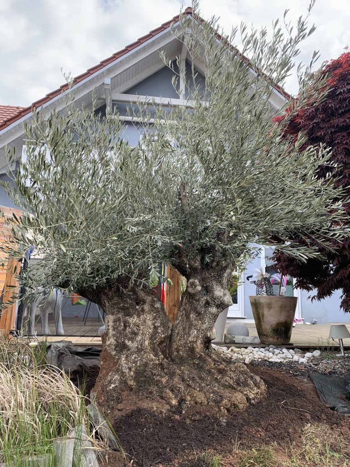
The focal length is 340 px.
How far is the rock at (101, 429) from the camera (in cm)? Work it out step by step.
Edge pixels: (87, 405), (118, 451)
Real size ≈ 38.4 cm
Size in pixels = √((118 − 87)² + (451 − 405)²) = 55 px
Depth = focal length × real size / size in pixels = 340 × 38.4 / 55 = 237.4 cm
